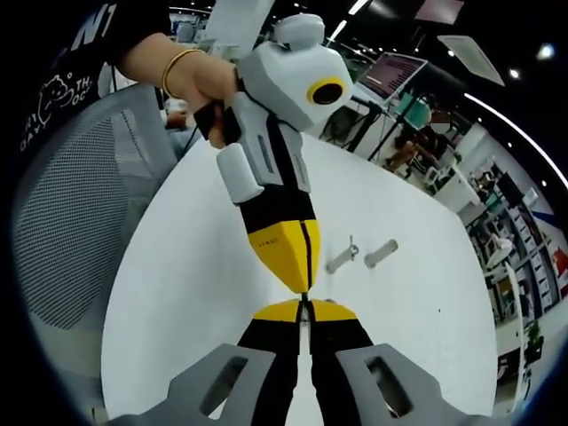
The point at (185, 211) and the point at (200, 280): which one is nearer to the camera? The point at (200, 280)
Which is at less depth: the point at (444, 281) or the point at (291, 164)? The point at (291, 164)
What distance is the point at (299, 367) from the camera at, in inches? ~6.6 inches
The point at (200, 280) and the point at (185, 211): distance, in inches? ~4.1 inches
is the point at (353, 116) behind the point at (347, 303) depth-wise Yes
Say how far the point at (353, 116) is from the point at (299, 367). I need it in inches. ~88.7 inches
